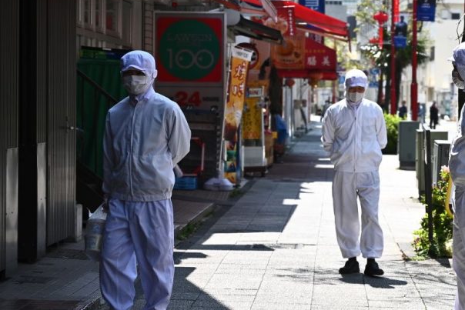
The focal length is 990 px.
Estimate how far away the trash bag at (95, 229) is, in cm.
670.7
